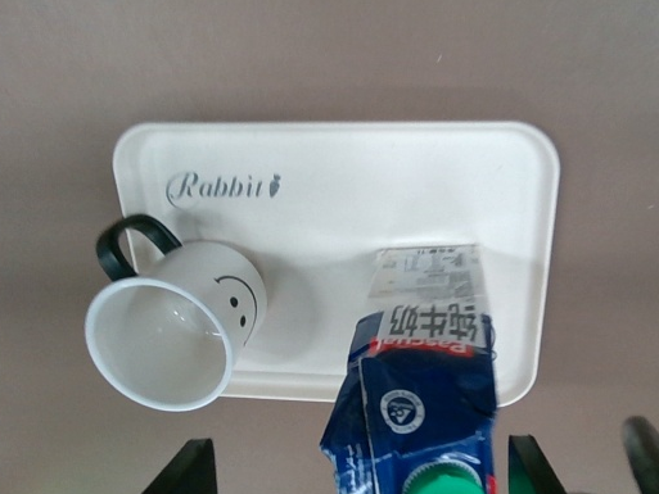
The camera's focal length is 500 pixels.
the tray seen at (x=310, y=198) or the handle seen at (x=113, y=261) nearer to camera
The handle is in front.
